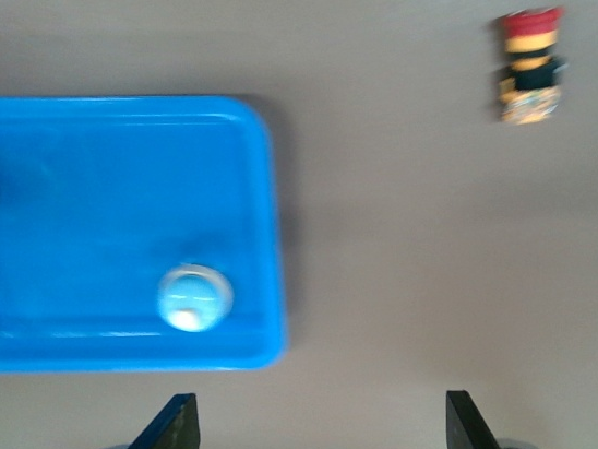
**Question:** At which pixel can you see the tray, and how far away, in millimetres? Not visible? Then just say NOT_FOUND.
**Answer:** (272, 201), 378 mm

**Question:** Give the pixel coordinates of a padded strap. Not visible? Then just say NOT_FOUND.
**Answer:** NOT_FOUND

